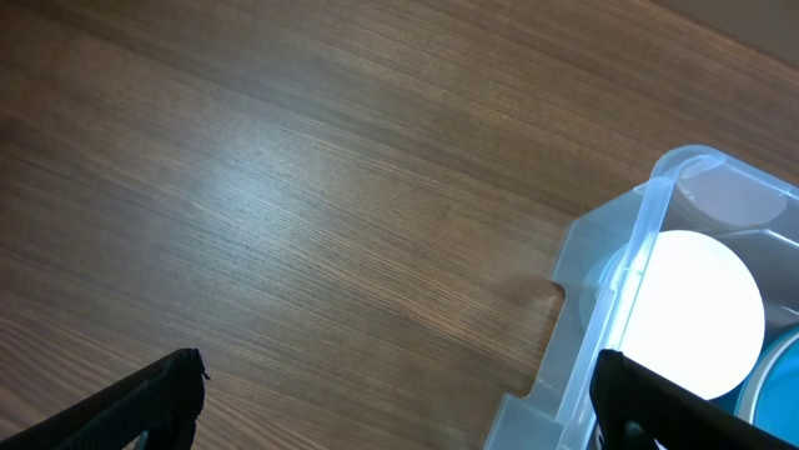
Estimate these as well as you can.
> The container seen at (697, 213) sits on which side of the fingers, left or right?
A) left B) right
B
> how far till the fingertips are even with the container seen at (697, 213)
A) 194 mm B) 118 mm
A
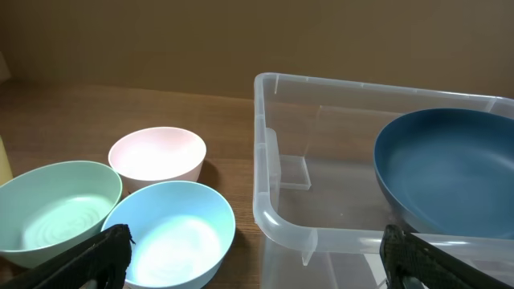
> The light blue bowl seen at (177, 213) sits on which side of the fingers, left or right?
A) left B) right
A
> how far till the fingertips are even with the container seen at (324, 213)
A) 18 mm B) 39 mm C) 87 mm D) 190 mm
D
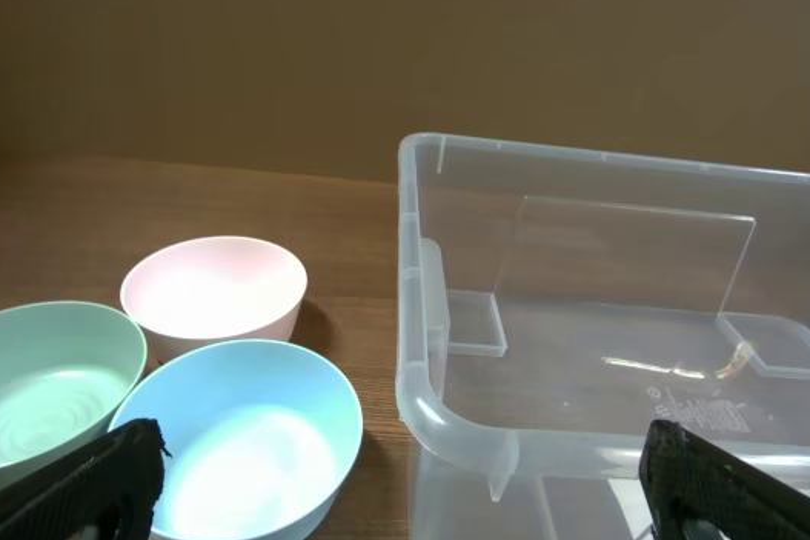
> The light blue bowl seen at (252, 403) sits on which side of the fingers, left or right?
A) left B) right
A
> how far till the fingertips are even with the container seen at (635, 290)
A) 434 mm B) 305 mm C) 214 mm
B
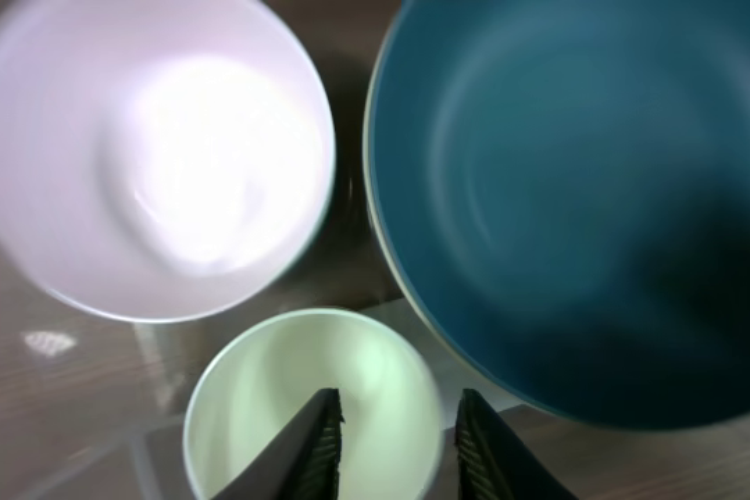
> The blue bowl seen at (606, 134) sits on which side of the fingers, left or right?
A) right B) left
A
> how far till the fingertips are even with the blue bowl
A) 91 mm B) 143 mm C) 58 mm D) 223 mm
B
